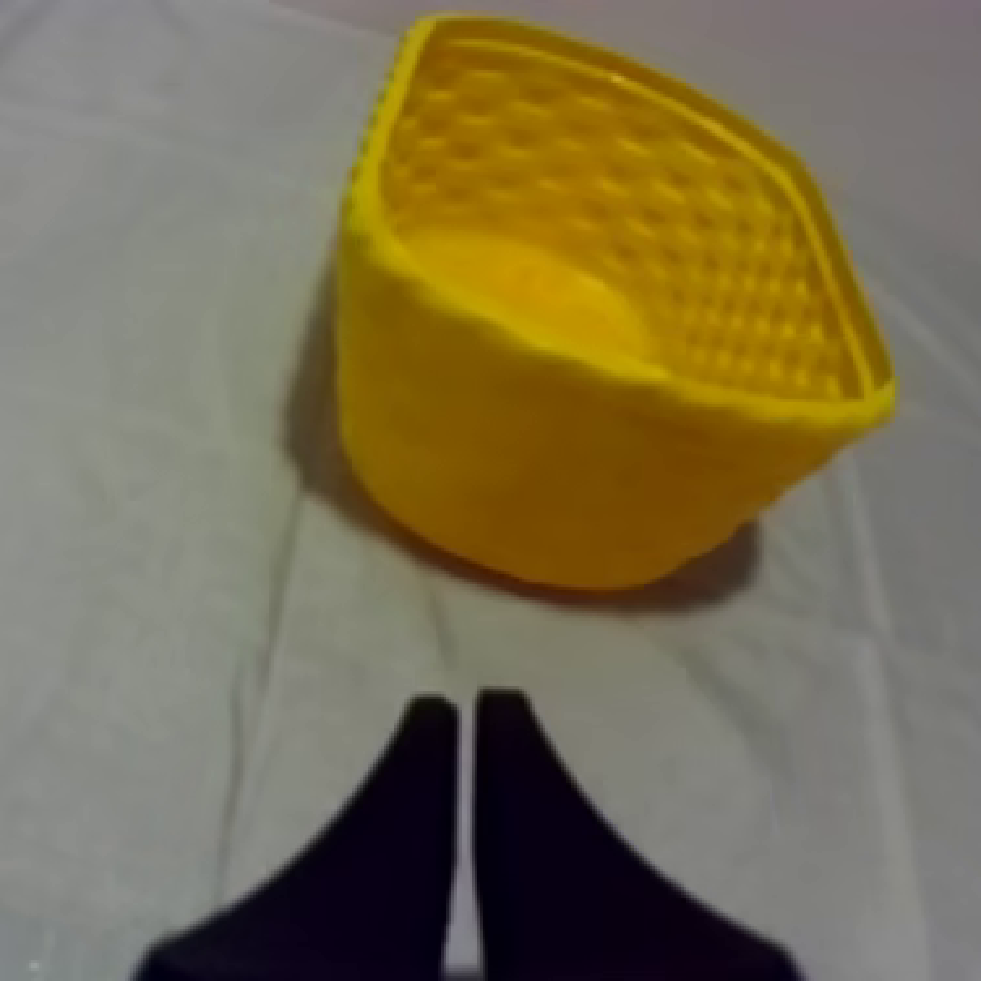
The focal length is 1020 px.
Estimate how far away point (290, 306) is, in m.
0.382
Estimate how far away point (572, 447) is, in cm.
26.7
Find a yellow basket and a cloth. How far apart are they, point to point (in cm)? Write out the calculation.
Yellow basket: at (614, 366), depth: about 24.3 cm
Cloth: at (30, 627), depth: about 26.1 cm
Difference across the image: about 17.3 cm
Depth difference = 26.1 - 24.3 = 1.8 cm
Straight-line distance = sqrt(difference across the image^2 + depth difference^2) = sqrt(17.3^2 + 1.8^2) = 17.4 cm
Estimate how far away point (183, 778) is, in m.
0.250
